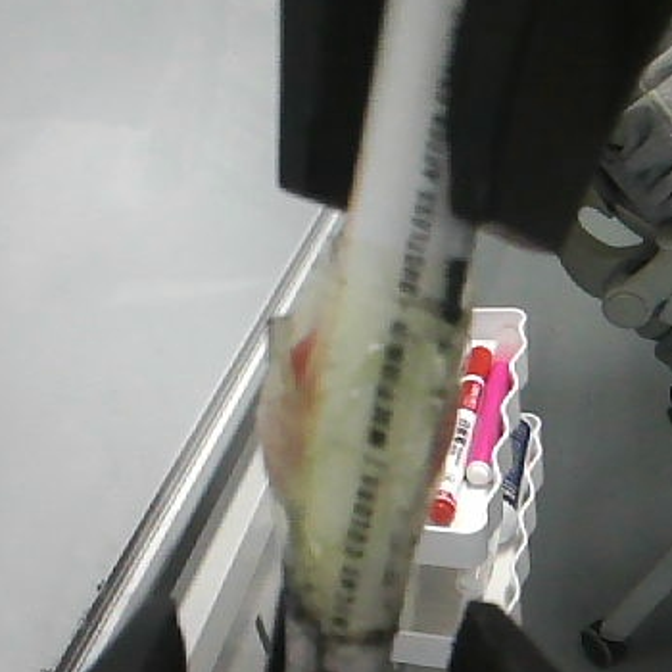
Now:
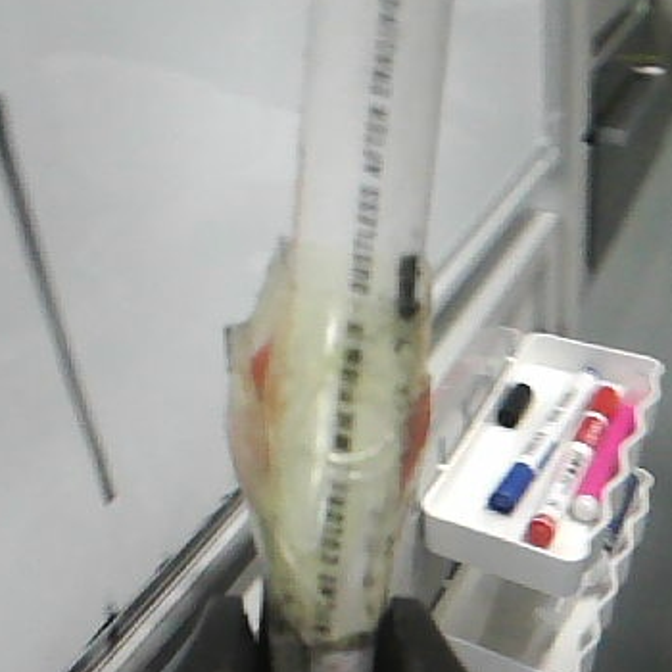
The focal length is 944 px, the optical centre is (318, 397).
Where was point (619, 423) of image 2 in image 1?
[496, 380]
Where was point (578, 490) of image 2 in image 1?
[469, 458]
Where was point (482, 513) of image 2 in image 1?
hidden
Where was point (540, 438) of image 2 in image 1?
hidden
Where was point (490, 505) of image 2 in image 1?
hidden
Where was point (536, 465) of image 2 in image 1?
hidden
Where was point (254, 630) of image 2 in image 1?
on the gripper
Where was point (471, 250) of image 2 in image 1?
[318, 254]
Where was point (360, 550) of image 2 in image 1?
moved
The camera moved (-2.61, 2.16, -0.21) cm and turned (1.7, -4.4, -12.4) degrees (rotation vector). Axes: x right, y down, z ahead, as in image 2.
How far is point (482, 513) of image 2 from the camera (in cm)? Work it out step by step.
In image 1: hidden, so can't triangulate
Depth ≈ 49.9 cm
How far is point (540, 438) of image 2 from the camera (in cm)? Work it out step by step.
In image 1: hidden, so can't triangulate
Depth ≈ 54.8 cm
